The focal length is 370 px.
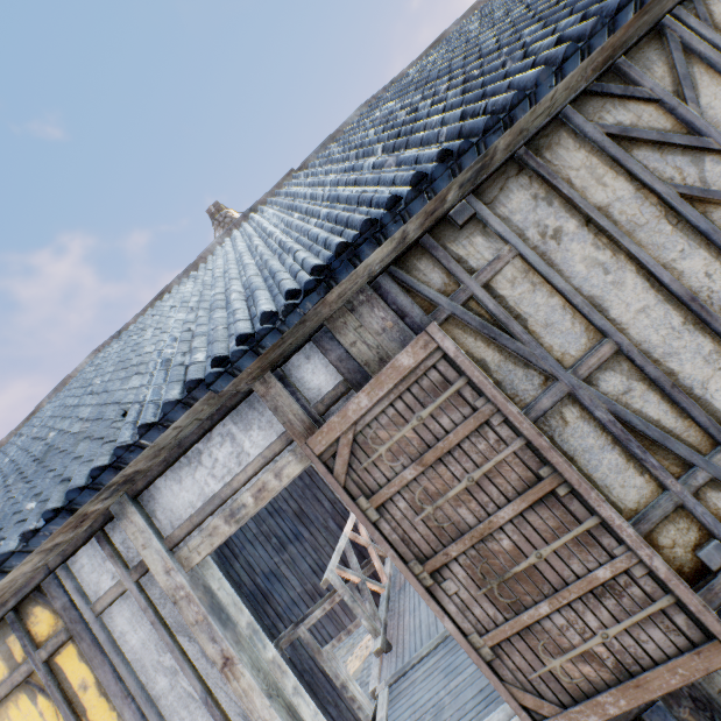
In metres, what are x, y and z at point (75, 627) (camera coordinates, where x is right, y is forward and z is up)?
(-2.05, 2.65, -1.92)

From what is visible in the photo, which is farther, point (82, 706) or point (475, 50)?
point (475, 50)

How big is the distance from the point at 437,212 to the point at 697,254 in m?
1.69

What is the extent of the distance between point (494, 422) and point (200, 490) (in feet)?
6.81

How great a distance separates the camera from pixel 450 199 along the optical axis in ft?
7.76

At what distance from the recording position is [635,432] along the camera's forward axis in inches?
92.9

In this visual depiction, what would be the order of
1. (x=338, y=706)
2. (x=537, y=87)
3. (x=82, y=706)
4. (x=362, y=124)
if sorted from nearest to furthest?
1. (x=537, y=87)
2. (x=82, y=706)
3. (x=362, y=124)
4. (x=338, y=706)

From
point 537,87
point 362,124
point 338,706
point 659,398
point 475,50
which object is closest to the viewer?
point 537,87

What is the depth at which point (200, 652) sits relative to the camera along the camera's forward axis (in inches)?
101

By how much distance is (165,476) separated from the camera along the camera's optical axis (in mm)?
2720

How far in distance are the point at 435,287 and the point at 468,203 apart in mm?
629

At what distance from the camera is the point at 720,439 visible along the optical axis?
227 centimetres

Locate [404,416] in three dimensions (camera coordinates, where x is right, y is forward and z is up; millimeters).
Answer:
(265, 2245, -334)

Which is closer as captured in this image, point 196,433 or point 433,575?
point 433,575

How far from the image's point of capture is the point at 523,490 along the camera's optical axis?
207cm

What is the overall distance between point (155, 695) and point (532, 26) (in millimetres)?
5580

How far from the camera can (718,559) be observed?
2.20 m

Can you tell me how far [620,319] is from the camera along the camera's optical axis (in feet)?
8.00

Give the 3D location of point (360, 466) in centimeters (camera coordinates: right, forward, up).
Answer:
(0, 236, -67)

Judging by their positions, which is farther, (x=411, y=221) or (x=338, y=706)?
(x=338, y=706)

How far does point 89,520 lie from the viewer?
2486mm

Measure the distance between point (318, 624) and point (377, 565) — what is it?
3.11 meters

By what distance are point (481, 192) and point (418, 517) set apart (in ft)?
7.30
